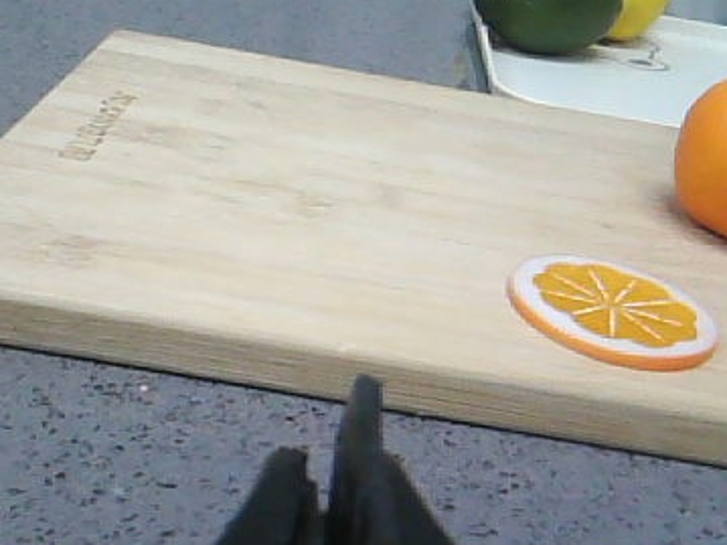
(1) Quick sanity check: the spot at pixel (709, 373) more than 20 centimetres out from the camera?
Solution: Yes.
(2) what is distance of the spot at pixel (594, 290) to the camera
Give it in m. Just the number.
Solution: 0.289
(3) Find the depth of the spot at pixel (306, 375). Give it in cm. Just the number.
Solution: 25.0
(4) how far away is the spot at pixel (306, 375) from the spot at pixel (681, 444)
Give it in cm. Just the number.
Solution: 9.7
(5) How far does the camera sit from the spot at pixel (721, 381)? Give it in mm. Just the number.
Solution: 265
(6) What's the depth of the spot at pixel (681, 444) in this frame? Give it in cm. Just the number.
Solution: 25.5
